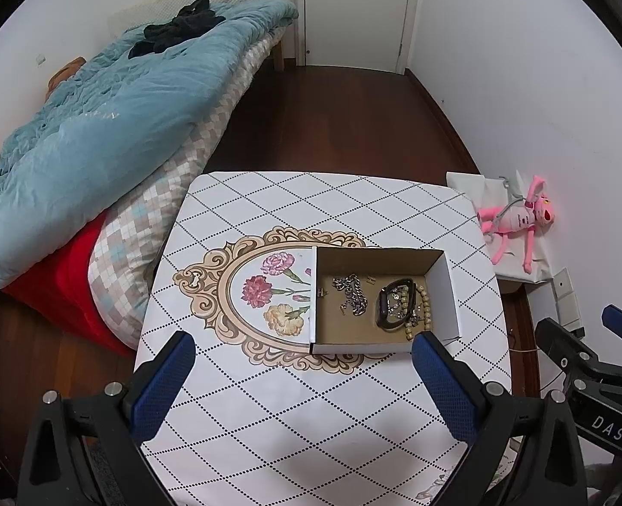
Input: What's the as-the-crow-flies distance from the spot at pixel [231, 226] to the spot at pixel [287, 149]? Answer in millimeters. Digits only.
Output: 905
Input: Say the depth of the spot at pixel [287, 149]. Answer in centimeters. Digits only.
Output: 119.9
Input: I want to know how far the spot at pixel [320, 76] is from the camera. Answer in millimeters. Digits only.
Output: 1695
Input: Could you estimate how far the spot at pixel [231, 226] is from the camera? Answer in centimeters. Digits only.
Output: 41.6
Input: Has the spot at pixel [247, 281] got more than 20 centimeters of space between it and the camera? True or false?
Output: True.
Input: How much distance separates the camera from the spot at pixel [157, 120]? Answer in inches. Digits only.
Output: 15.8
